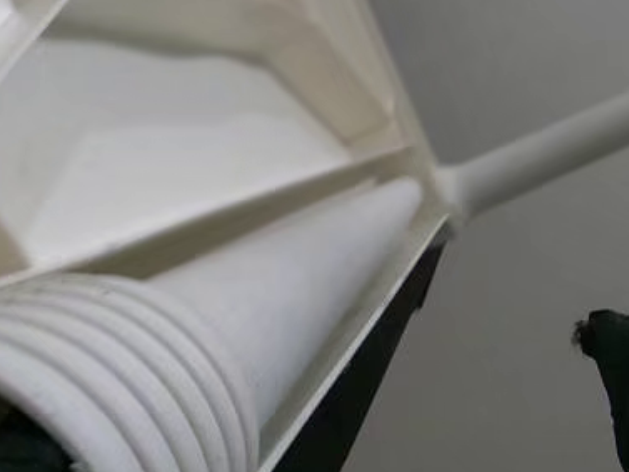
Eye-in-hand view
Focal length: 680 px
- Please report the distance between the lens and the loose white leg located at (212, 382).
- Relative to the camera, the loose white leg located at (212, 382) sits at a depth of 7.5 centimeters.
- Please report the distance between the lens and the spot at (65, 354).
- Relative to the camera, the spot at (65, 354) sits at a depth of 6.5 centimeters.
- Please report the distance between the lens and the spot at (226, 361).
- Relative to the camera, the spot at (226, 361) sits at a depth of 7.9 centimeters.
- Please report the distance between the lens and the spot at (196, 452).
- Relative to the camera, the spot at (196, 452) sits at a depth of 7.0 centimeters.
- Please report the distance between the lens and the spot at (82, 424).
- Relative to the camera, the spot at (82, 424) sits at a depth of 6.2 centimeters.
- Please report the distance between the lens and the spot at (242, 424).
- Relative to the camera, the spot at (242, 424) sits at a depth of 8.1 centimeters.
